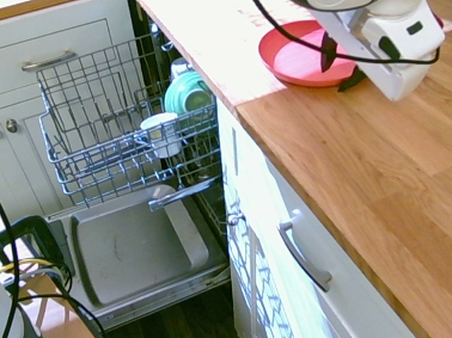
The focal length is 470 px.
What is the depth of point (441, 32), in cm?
53.5
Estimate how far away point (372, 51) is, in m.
0.591
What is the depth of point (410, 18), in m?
0.530
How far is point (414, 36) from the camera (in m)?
0.527
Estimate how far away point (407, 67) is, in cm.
54.4
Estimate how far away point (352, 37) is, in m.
0.613
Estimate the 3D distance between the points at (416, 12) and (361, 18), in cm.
6.1
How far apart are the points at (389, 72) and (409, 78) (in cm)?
3.3
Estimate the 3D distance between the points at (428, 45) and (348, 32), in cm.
11.2
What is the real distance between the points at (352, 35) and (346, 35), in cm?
1.2
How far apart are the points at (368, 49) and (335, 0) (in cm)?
14.8
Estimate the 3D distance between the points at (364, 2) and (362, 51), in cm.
14.0
